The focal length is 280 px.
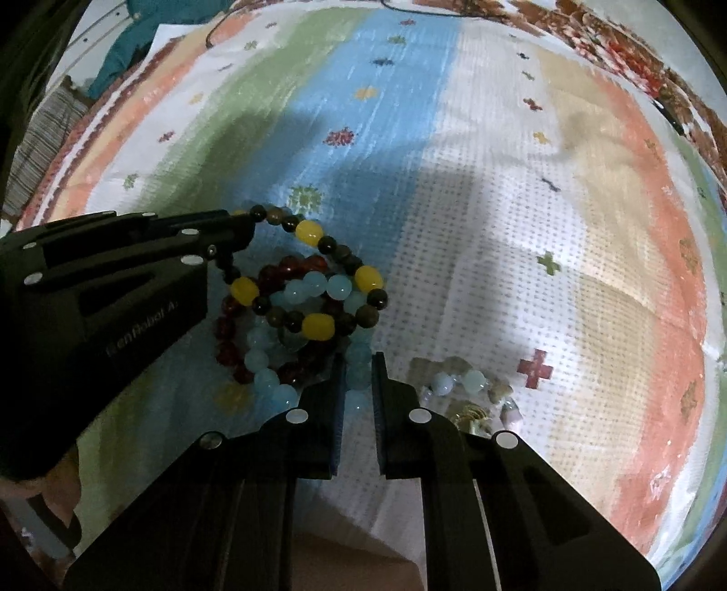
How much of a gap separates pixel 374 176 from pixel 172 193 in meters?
0.151

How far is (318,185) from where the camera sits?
6.02 inches

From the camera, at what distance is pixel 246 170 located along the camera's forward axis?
0.539ft

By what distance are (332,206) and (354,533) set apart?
6.94 inches

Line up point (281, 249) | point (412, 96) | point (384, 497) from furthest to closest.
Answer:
1. point (412, 96)
2. point (281, 249)
3. point (384, 497)

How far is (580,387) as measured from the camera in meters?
0.109

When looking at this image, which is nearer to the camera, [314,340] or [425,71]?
[314,340]

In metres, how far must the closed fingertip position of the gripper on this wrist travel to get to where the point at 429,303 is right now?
0.045

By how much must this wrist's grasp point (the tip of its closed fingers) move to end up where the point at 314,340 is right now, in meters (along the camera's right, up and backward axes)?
(-0.024, 0.017, 0.002)

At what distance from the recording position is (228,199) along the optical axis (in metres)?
0.158

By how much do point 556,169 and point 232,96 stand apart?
0.282 meters

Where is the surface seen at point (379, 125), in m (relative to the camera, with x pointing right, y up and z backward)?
(0.011, 0.117, -0.164)

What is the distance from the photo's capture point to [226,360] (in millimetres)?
131

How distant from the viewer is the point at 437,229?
13.8 cm

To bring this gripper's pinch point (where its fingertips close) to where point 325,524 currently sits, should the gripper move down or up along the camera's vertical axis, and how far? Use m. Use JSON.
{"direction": "down", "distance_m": 0.081}

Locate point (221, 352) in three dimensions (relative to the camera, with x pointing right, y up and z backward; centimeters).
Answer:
(-7.4, -2.9, -13.2)

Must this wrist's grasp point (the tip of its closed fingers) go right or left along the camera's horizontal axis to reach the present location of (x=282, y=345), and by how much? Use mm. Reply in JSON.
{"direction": "left", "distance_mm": 40}

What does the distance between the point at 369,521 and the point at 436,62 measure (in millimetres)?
348

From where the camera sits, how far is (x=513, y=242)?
0.132 metres

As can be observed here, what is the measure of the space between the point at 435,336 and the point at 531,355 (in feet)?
0.169

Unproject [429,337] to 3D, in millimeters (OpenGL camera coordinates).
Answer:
(31, -18, -126)

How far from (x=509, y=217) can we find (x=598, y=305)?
2.95 inches

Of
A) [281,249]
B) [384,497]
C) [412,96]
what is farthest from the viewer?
[412,96]

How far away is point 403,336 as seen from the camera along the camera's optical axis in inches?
5.02

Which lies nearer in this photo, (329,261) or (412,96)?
(329,261)

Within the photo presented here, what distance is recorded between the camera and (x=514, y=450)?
0.059 m

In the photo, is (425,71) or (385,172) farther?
(425,71)
